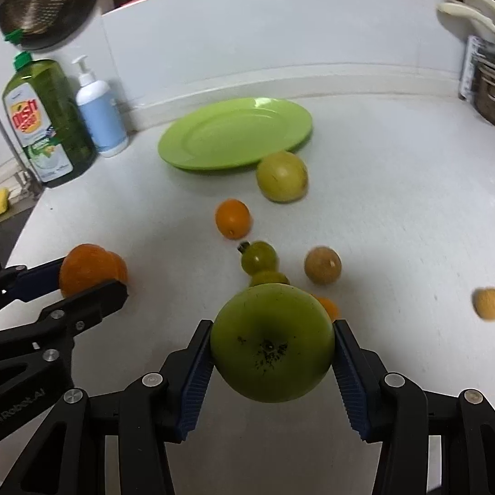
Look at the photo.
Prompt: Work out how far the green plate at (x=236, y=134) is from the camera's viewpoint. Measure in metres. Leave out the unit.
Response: 0.382

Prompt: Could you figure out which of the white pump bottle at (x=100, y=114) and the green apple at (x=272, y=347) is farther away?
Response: white pump bottle

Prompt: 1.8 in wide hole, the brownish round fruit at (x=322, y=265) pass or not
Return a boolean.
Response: true

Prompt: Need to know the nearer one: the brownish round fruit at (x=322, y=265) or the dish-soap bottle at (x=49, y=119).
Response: brownish round fruit

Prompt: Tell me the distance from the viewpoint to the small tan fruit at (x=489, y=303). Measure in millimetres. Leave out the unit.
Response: 166

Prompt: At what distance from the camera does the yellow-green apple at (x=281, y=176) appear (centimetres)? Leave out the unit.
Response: 25.1

